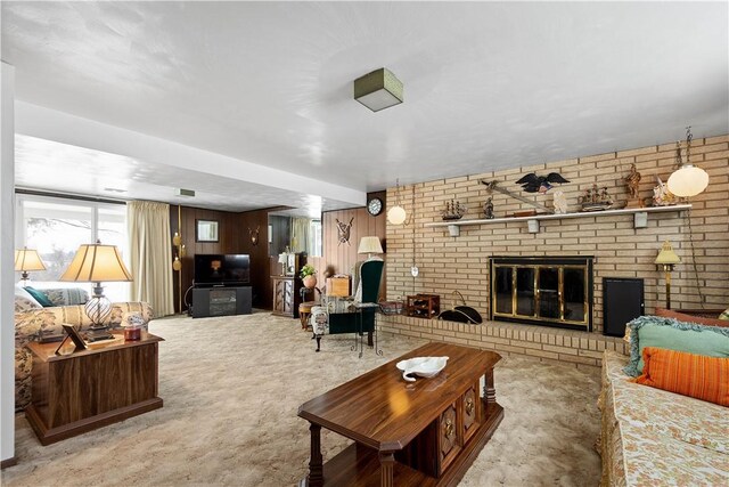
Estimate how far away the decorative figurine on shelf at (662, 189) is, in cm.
312.2
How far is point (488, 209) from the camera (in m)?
4.172
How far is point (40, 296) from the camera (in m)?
3.883
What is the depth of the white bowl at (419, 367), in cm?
196.3
